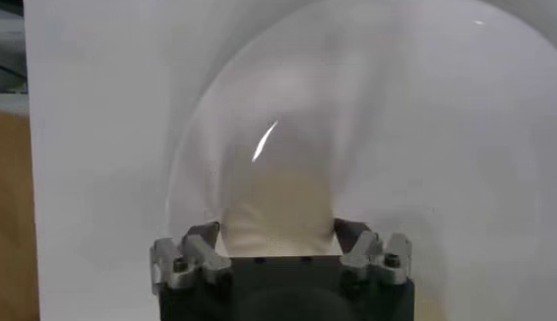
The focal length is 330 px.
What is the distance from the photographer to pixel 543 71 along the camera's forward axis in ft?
0.750

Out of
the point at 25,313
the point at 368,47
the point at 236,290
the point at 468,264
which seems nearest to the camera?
the point at 236,290

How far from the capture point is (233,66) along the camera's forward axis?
22.0 cm

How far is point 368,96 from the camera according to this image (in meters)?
0.242

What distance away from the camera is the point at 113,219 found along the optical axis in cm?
24.8

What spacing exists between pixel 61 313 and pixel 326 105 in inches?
10.38

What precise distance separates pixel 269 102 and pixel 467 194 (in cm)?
16.9

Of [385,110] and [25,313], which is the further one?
[25,313]

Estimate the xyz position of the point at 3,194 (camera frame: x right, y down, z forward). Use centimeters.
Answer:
(-86.9, 10.7, 98.8)

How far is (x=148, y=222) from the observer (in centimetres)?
24.9

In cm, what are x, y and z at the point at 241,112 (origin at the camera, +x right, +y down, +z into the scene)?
(-2.7, -3.4, 23.1)

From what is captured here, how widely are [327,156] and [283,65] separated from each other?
2.91 inches

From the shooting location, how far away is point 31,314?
3.348ft

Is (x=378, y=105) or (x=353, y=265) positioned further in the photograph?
(x=378, y=105)

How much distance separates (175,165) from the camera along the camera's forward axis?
222mm

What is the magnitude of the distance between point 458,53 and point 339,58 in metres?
0.086

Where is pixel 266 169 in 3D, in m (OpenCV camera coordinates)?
(-0.009, 0.007, 0.244)

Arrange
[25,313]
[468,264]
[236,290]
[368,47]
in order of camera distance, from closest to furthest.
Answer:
[236,290], [368,47], [468,264], [25,313]

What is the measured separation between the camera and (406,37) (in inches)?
9.07

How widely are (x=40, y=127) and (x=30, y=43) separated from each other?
64mm

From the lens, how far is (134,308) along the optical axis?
253 mm

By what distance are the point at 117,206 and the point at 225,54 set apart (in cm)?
14.4

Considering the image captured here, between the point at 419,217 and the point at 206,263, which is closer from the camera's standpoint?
the point at 206,263
